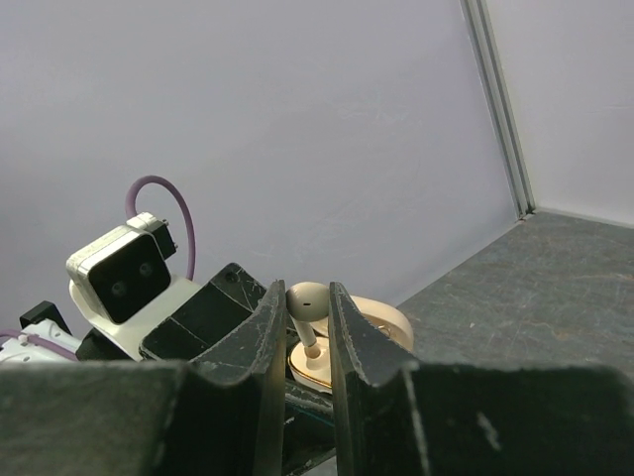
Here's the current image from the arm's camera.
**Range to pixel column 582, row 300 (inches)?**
22.3

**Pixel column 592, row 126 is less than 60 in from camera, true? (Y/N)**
Y.

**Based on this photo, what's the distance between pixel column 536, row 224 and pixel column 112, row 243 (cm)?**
80.3

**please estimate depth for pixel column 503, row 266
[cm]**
71.7

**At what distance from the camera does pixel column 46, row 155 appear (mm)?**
566

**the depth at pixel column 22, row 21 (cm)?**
52.0

